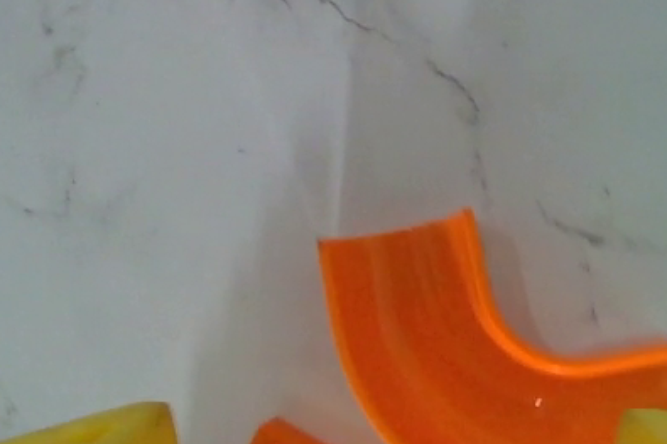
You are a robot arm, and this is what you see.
**Question:** Which way, left or right, is the wrong direction to pan the camera to centre the orange arch at (471, 389)?
**Answer:** left

**Question:** Suppose two grippers wait at opposite side edges of the image. Which one, right or left, has the shorter reach to the orange arch at (471, 389)?
**Answer:** right

